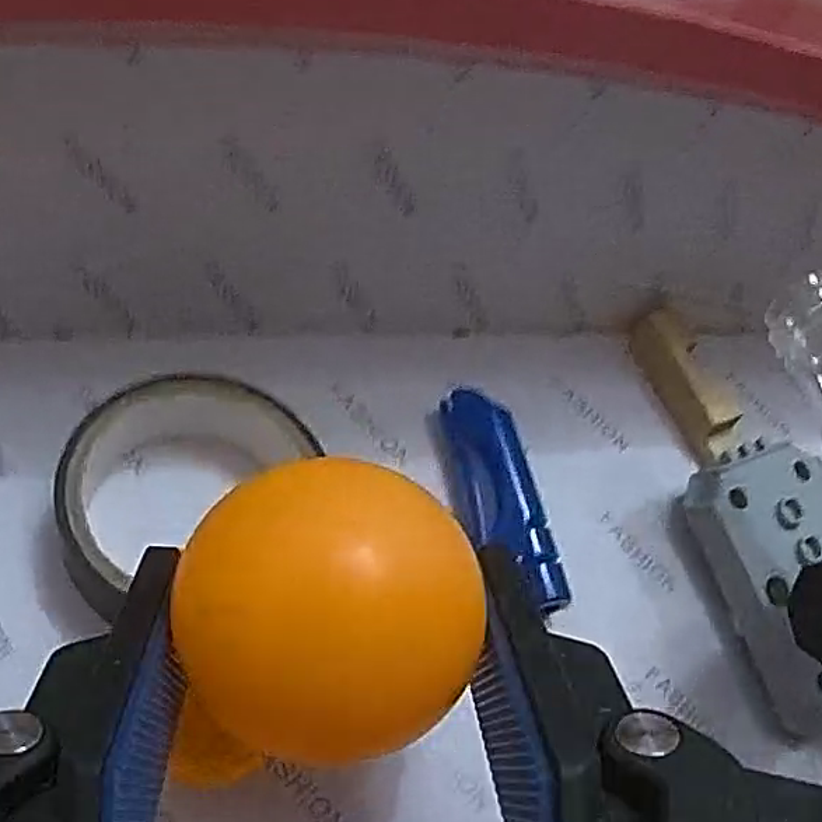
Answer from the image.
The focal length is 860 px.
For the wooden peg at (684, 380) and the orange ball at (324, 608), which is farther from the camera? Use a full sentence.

Of the wooden peg at (684, 380) and the orange ball at (324, 608), the camera is farther from the wooden peg.

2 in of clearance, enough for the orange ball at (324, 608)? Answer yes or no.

yes

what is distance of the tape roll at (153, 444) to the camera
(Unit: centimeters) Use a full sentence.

From the viewpoint of this photo, the tape roll at (153, 444) is 16.3 cm away.

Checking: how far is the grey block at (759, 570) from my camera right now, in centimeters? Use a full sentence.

The z-distance from the camera to the grey block at (759, 570) is 16.0 cm.

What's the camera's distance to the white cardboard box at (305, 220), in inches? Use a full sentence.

The z-distance from the camera to the white cardboard box at (305, 220) is 6.4 in.

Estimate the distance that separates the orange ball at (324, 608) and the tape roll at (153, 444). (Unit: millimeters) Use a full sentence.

The direct distance between the orange ball at (324, 608) and the tape roll at (153, 444) works out to 81 mm.

